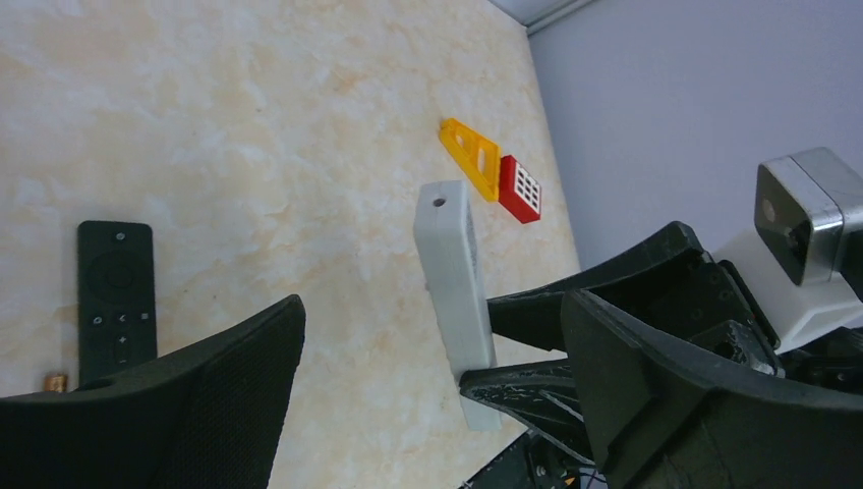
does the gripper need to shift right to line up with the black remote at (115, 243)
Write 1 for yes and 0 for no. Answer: 0
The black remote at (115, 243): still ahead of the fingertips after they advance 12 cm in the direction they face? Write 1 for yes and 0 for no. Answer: 0
